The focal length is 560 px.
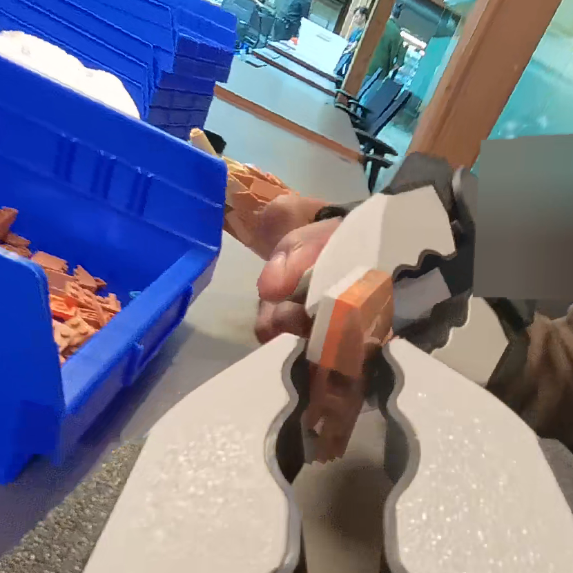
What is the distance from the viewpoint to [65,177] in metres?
0.38

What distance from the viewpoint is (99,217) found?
38.0cm

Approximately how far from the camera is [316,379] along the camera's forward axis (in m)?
0.12

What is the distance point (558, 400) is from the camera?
35.8 centimetres

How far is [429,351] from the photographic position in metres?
0.17

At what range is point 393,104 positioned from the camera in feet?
13.96

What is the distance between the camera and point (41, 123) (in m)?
0.37

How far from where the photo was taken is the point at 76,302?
335mm
